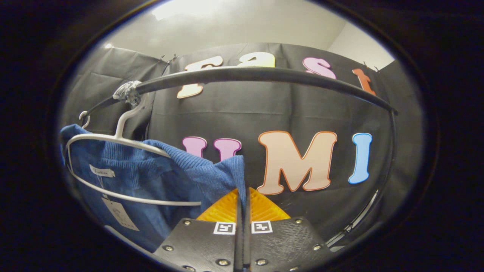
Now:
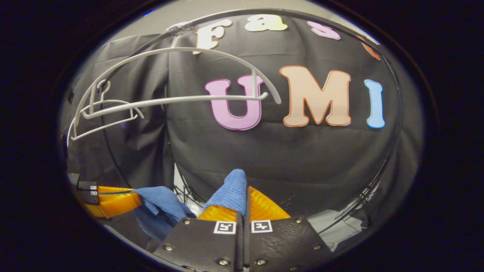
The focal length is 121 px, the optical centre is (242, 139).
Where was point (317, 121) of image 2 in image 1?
[293, 189]
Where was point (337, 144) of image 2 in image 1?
[313, 207]
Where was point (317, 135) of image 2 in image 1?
[292, 200]
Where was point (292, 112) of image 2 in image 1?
[266, 182]
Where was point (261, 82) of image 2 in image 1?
[238, 149]
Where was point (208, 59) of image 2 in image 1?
[190, 109]
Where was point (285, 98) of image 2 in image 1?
[261, 166]
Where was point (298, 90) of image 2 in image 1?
[276, 160]
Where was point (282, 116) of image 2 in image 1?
[256, 186]
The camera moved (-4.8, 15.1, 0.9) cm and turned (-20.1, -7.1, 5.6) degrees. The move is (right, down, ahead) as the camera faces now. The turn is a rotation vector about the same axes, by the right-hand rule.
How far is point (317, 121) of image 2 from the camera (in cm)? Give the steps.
Match in image 1: (293, 189)
Lens distortion: too large to triangulate
Depth by eye ≈ 47.2 cm
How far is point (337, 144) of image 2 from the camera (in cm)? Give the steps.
Match in image 1: (313, 207)
Lens distortion: too large to triangulate
Depth by eye ≈ 47.0 cm
